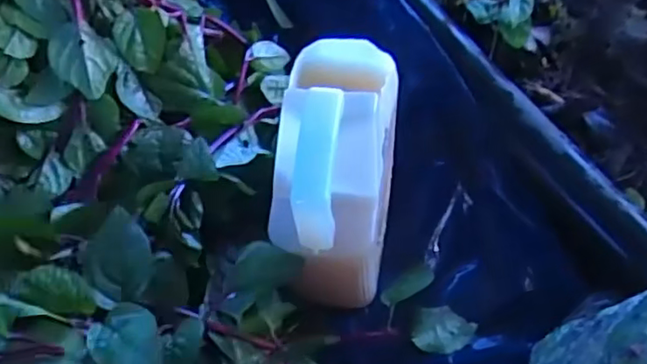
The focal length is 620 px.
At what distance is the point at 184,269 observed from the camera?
0.592 m

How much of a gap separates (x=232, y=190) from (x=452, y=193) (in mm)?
261

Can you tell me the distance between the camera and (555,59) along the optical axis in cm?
80.4

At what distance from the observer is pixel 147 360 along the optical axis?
0.487m

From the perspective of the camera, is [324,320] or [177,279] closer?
[177,279]

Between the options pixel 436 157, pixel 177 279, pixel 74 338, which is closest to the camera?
pixel 74 338

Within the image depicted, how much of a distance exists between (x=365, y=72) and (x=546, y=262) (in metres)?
0.312

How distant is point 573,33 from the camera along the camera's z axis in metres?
0.806

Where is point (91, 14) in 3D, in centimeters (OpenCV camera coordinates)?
(-22.8, -16.4, 60.4)

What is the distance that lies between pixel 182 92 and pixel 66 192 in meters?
0.163

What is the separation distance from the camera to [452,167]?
0.736m

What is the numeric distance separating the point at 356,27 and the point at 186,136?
0.912 feet

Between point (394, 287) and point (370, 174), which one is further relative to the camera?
point (394, 287)

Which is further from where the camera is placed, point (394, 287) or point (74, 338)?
point (394, 287)

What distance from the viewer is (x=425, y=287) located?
26.55 inches

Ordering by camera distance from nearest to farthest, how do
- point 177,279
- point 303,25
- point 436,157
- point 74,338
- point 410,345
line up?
1. point 74,338
2. point 177,279
3. point 410,345
4. point 436,157
5. point 303,25

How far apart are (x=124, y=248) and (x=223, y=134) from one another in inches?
6.99

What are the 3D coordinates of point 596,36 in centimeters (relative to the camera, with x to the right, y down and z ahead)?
(36.2, -19.3, 81.7)

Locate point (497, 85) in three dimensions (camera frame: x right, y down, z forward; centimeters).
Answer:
(20.8, -11.6, 73.8)

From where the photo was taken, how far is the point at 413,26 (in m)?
0.751

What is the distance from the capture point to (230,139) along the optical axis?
678mm

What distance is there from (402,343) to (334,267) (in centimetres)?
14.5

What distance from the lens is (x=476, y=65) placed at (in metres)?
0.757
